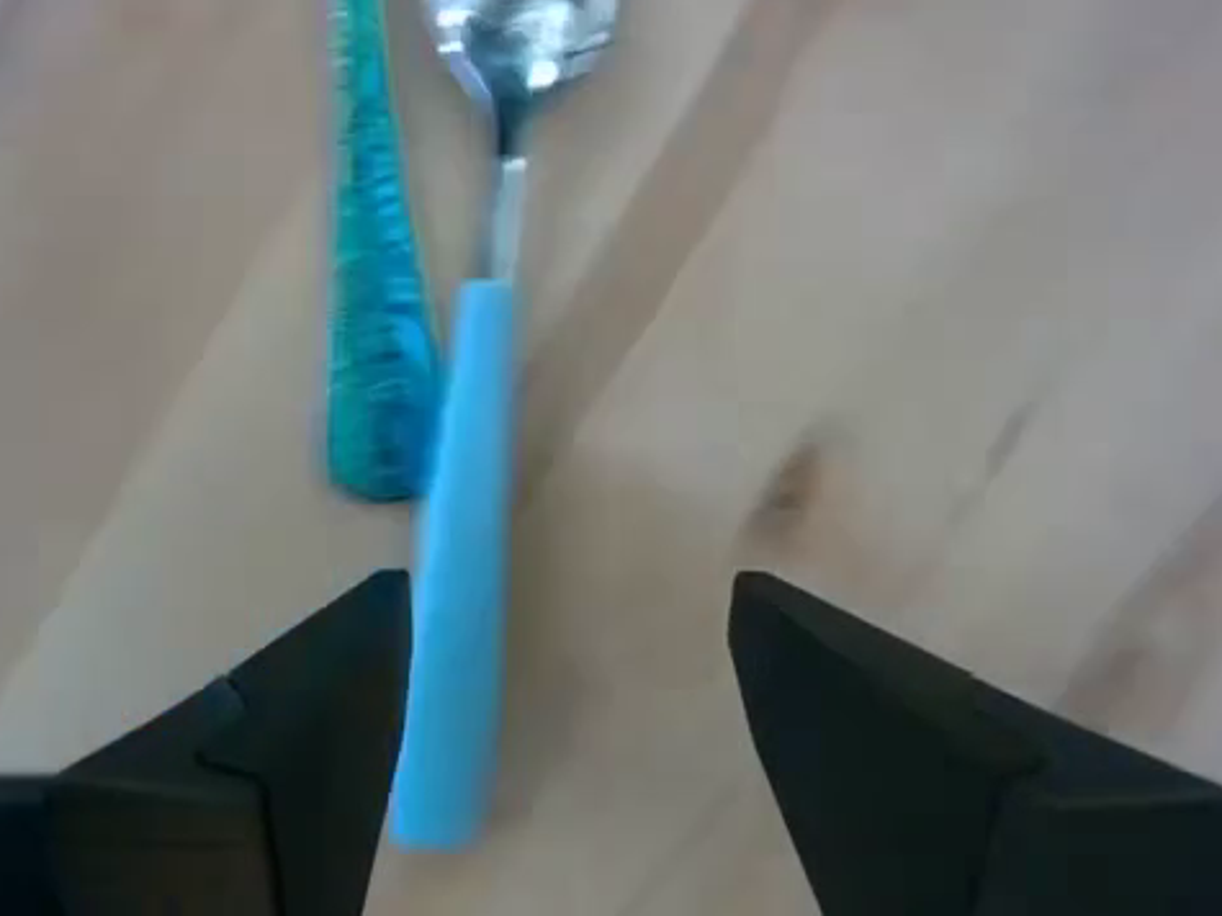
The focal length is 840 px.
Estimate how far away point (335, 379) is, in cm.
13.0
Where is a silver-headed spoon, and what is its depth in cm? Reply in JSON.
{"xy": [523, 39], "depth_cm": 12.9}
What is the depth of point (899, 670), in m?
0.076
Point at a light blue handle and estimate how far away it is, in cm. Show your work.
Position in the image: (454, 698)
Opposite edges: (437, 847), (492, 281)
Span in the image = sqrt((492 - 437)^2 + (847 - 281)^2) = 569 px
Actual span ≈ 9.0 cm
Distance = focal length * actual span / span in the image = 840 * 9.0 / 569 = 13.3 cm
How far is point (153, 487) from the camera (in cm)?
13.0
